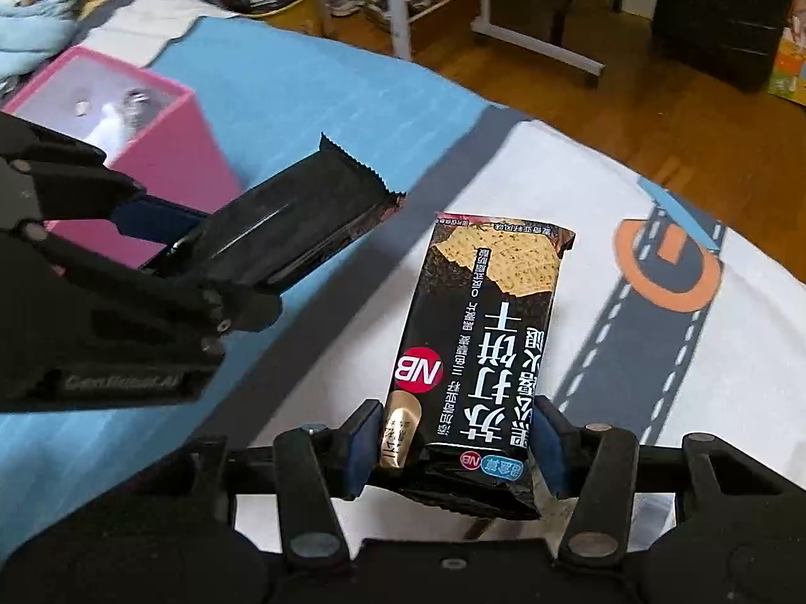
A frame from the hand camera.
- From which side should air be blown at the pink box located at (173, 157) to move it toward the photo's middle, left or right?
- Left.
- To reach the pink box located at (173, 157) from the image centre, should the gripper move towards or away from the image's right edge?
- Away from.
